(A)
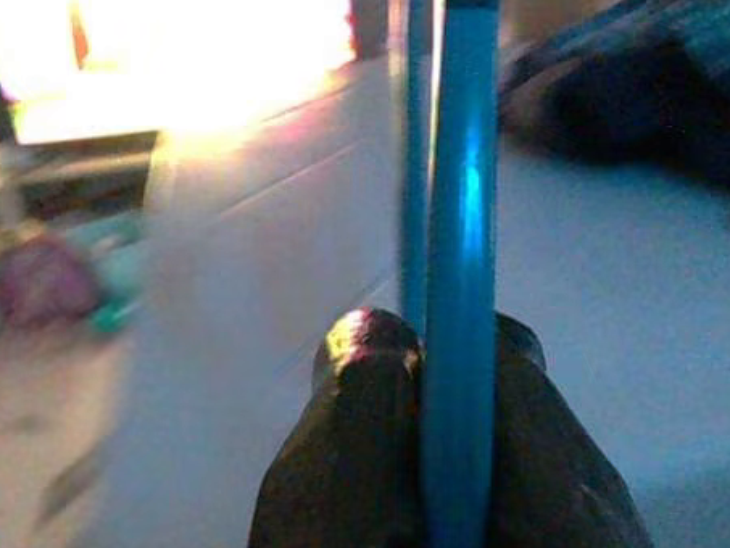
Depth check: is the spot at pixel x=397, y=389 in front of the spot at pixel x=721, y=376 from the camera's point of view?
Yep.
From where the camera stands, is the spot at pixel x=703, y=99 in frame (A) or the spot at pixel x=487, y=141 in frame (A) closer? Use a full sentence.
The spot at pixel x=703, y=99 in frame (A) and the spot at pixel x=487, y=141 in frame (A) differ in depth, and the closer of them is the spot at pixel x=487, y=141 in frame (A).
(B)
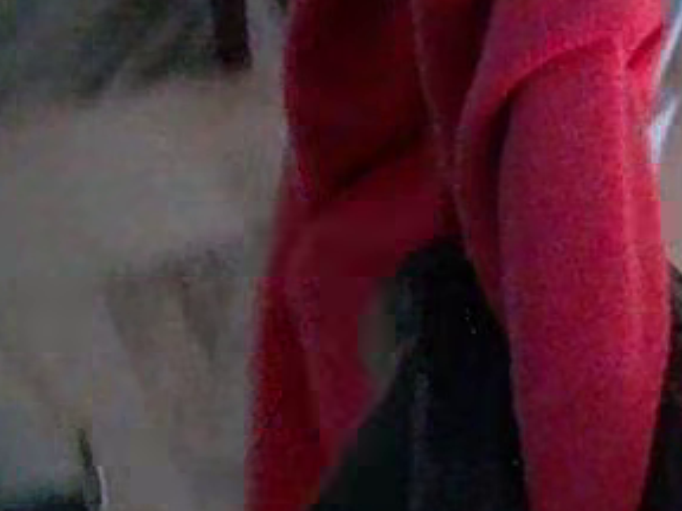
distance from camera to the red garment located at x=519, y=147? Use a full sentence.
The distance from the camera to the red garment located at x=519, y=147 is 0.064 metres.
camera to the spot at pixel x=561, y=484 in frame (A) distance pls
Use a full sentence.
The spot at pixel x=561, y=484 in frame (A) is at a depth of 0.057 metres.
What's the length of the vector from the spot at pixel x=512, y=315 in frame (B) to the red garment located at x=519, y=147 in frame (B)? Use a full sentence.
The segment joining the spot at pixel x=512, y=315 in frame (B) and the red garment located at x=519, y=147 in frame (B) has a length of 0.011 metres.
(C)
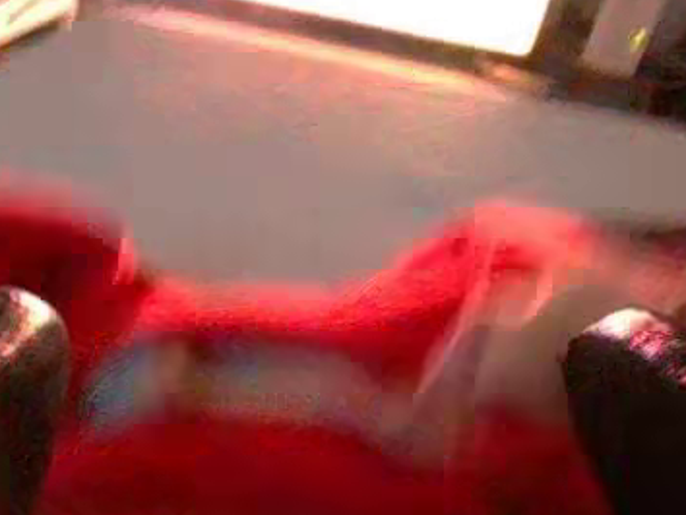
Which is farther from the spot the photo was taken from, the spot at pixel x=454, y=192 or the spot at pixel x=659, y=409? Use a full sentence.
Given the spot at pixel x=454, y=192 and the spot at pixel x=659, y=409, the farther one from the lens is the spot at pixel x=454, y=192.
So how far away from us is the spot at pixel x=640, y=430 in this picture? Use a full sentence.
Looking through the camera, the spot at pixel x=640, y=430 is about 0.089 metres away.
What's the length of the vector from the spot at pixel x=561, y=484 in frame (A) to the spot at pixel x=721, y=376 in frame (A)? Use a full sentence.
Measured in 3D, the distance from the spot at pixel x=561, y=484 in frame (A) to the spot at pixel x=721, y=376 in frame (A) is 0.134 metres.
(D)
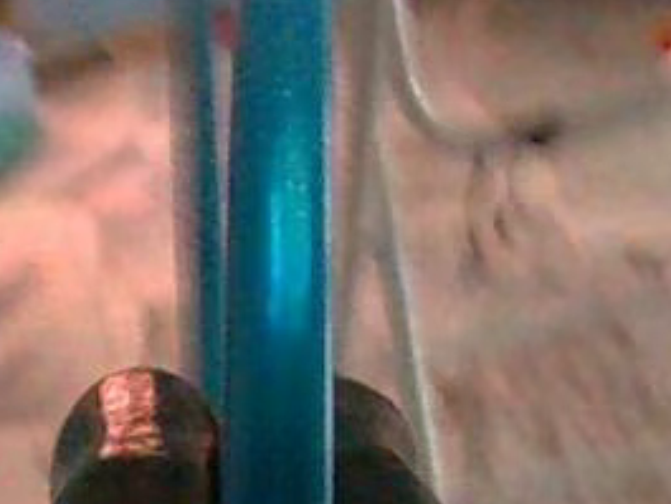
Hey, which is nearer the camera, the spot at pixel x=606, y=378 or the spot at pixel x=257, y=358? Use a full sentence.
The nearer to the camera, of the spot at pixel x=606, y=378 and the spot at pixel x=257, y=358, is the spot at pixel x=257, y=358.
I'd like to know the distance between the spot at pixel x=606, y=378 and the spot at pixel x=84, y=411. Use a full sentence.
A string stretched from the spot at pixel x=606, y=378 to the spot at pixel x=84, y=411 would measure 1.214 metres.
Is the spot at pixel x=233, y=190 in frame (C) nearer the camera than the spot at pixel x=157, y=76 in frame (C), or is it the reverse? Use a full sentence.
The nearer to the camera, of the spot at pixel x=233, y=190 in frame (C) and the spot at pixel x=157, y=76 in frame (C), is the spot at pixel x=233, y=190 in frame (C).
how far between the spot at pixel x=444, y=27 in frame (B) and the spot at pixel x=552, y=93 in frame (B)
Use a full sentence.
The spot at pixel x=552, y=93 in frame (B) lies at a distance from the spot at pixel x=444, y=27 in frame (B) of about 0.016 metres.
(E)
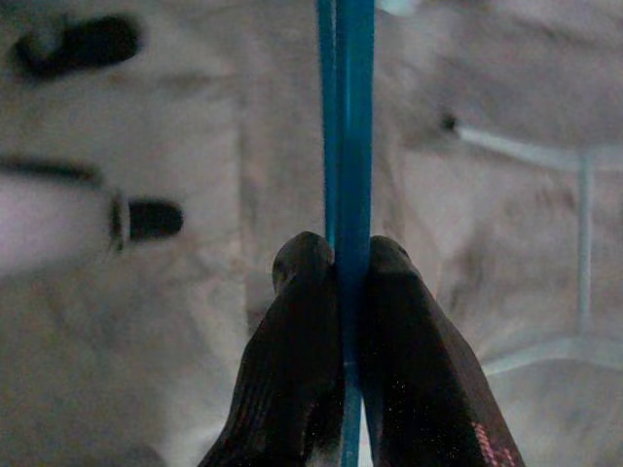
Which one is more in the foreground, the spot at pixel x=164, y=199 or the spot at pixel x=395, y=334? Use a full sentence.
The spot at pixel x=164, y=199 and the spot at pixel x=395, y=334 differ in depth, and the closer of them is the spot at pixel x=395, y=334.
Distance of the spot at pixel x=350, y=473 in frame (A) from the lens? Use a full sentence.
The estimated depth of the spot at pixel x=350, y=473 in frame (A) from the camera is 0.059 metres.
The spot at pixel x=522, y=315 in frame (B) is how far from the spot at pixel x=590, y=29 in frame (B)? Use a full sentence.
The vector from the spot at pixel x=590, y=29 in frame (B) to the spot at pixel x=522, y=315 in frame (B) has a length of 0.021 metres.
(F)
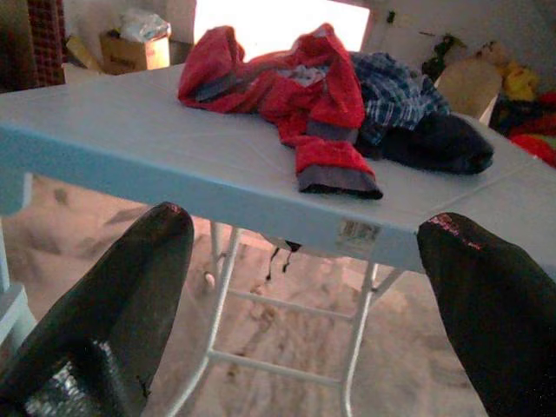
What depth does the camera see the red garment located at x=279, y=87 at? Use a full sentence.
The red garment located at x=279, y=87 is at a depth of 0.446 metres.
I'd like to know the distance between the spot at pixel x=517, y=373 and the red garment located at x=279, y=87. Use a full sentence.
Between the spot at pixel x=517, y=373 and the red garment located at x=279, y=87, the distance is 0.423 metres.
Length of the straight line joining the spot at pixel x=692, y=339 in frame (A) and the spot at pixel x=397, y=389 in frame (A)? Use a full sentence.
Between the spot at pixel x=692, y=339 in frame (A) and the spot at pixel x=397, y=389 in frame (A), the distance is 0.146 metres.
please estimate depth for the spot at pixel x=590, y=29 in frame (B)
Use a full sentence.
The spot at pixel x=590, y=29 in frame (B) is at a depth of 0.064 metres.
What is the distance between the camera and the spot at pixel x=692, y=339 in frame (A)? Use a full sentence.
The estimated depth of the spot at pixel x=692, y=339 in frame (A) from the camera is 0.183 metres.
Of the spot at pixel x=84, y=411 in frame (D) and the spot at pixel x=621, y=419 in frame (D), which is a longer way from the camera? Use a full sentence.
Of the spot at pixel x=84, y=411 in frame (D) and the spot at pixel x=621, y=419 in frame (D), the one sitting further away is the spot at pixel x=621, y=419 in frame (D).
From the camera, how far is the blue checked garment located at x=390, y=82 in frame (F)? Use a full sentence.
The photo places the blue checked garment located at x=390, y=82 in frame (F) at a depth of 0.452 metres.
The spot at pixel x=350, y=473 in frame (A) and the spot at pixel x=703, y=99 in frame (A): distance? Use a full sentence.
Taking depth into account, the spot at pixel x=350, y=473 in frame (A) and the spot at pixel x=703, y=99 in frame (A) are 0.300 metres apart.
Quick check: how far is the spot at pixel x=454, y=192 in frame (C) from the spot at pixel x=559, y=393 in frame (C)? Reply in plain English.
Straight-line distance, the spot at pixel x=454, y=192 in frame (C) to the spot at pixel x=559, y=393 in frame (C): 0.311 metres.
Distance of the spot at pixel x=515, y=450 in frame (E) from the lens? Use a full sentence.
The camera is separated from the spot at pixel x=515, y=450 in frame (E) by 0.054 metres.
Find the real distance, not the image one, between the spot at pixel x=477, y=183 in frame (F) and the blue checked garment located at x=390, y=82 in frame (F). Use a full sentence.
The spot at pixel x=477, y=183 in frame (F) and the blue checked garment located at x=390, y=82 in frame (F) sit about 0.165 metres from each other.
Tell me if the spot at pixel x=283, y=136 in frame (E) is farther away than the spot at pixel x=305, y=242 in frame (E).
Yep.
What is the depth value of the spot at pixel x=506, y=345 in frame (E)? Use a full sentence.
In camera coordinates, the spot at pixel x=506, y=345 in frame (E) has a depth of 0.841 metres.
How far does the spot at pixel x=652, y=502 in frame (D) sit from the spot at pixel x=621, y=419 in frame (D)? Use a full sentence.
The vector from the spot at pixel x=621, y=419 in frame (D) to the spot at pixel x=652, y=502 in frame (D) has a length of 0.126 metres.
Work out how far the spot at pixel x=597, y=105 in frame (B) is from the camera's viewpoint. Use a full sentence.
Measured from the camera, the spot at pixel x=597, y=105 in frame (B) is 0.062 metres away.
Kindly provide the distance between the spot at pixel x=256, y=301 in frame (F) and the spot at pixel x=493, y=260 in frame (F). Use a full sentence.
The Euclidean distance from the spot at pixel x=256, y=301 in frame (F) to the spot at pixel x=493, y=260 in frame (F) measures 1.189 metres.
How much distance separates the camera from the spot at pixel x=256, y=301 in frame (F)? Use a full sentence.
The spot at pixel x=256, y=301 in frame (F) sits 1.210 metres from the camera.
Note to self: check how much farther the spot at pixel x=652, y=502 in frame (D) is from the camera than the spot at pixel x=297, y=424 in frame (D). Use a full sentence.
The spot at pixel x=652, y=502 in frame (D) is more remote from the camera than the spot at pixel x=297, y=424 in frame (D) by 1.017 metres.
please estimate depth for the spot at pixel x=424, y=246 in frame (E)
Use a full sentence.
The scene depth at the spot at pixel x=424, y=246 in frame (E) is 0.789 metres.
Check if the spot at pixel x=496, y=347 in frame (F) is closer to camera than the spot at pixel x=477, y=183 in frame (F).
Yep.
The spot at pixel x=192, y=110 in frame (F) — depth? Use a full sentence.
The estimated depth of the spot at pixel x=192, y=110 in frame (F) from the camera is 0.421 metres.
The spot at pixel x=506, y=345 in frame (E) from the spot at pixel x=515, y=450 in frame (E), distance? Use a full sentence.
Taking depth into account, the spot at pixel x=506, y=345 in frame (E) and the spot at pixel x=515, y=450 in frame (E) are 0.904 metres apart.
